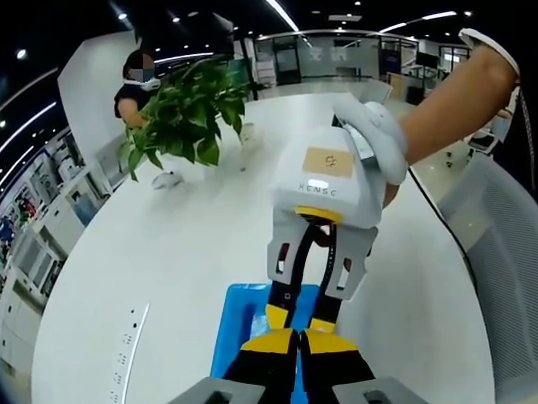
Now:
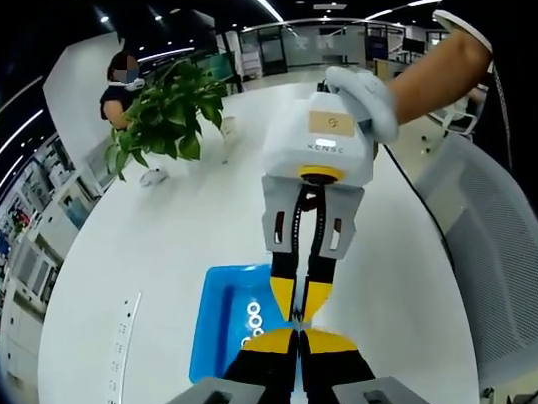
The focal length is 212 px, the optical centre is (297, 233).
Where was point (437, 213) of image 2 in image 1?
[459, 232]
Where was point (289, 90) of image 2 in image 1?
[302, 101]
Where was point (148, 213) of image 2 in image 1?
[160, 217]
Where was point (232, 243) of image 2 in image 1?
[252, 256]
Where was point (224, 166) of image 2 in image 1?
[242, 173]
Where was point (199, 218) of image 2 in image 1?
[216, 227]
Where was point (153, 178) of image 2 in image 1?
[166, 181]
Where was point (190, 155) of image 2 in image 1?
[208, 159]
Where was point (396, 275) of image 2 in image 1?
[422, 296]
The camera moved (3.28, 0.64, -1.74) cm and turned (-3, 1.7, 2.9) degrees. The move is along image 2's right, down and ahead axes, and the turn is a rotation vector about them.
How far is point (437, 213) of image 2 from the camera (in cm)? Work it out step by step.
In image 1: (459, 232)
Lens distortion: too large to triangulate
Estimated depth ≈ 38.0 cm
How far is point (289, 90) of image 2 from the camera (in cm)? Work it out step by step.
In image 1: (302, 101)
Lens distortion: too large to triangulate
Estimated depth ≈ 115.1 cm
